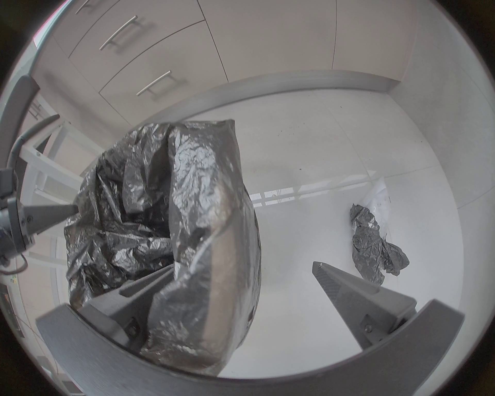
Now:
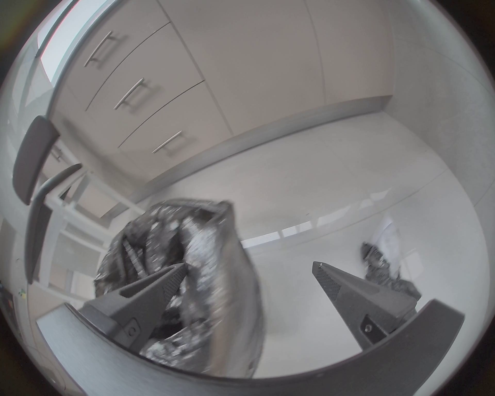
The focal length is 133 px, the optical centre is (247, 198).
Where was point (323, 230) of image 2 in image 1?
[315, 187]
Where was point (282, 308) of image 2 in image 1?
[268, 262]
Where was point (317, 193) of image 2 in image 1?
[312, 151]
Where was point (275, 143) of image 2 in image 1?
[272, 97]
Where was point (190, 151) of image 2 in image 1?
[179, 96]
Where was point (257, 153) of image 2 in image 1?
[252, 105]
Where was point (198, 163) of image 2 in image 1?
[186, 111]
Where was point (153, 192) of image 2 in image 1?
hidden
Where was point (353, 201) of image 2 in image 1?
[346, 165]
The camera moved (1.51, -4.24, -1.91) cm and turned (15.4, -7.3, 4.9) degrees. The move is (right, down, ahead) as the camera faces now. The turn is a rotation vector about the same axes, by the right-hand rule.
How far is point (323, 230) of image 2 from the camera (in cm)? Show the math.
Match in image 1: (315, 187)
Lens distortion: too large to triangulate
Estimated depth ≈ 29.5 cm
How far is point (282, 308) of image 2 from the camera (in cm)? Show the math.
Match in image 1: (268, 262)
Lens distortion: too large to triangulate
Estimated depth ≈ 23.3 cm
